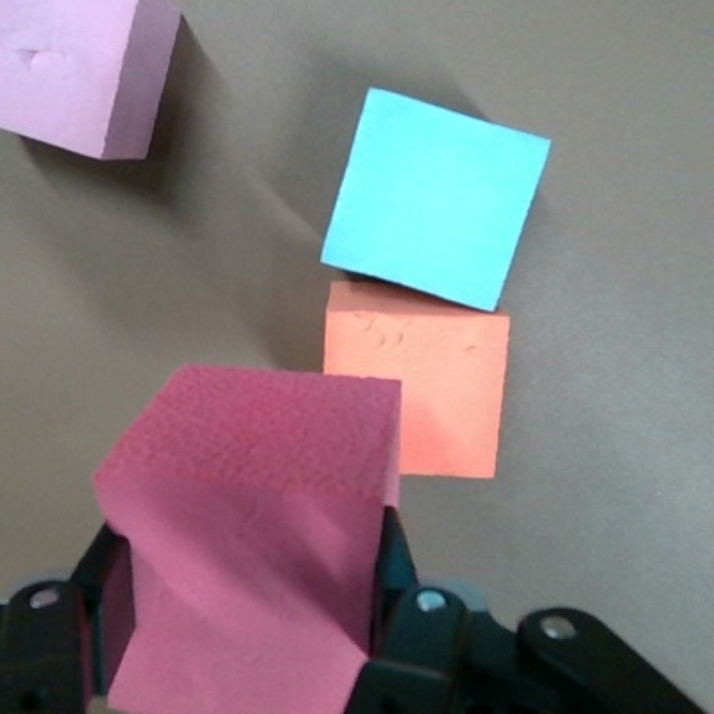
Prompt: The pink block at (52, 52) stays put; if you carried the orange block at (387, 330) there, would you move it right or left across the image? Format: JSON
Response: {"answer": "left"}

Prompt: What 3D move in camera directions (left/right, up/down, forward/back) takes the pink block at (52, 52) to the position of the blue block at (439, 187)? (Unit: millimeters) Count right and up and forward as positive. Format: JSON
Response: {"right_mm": 126, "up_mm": -44, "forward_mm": 1}

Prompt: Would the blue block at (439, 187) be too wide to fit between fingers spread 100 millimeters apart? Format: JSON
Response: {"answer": false}

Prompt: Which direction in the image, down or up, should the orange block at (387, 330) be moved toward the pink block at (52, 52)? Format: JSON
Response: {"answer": "up"}

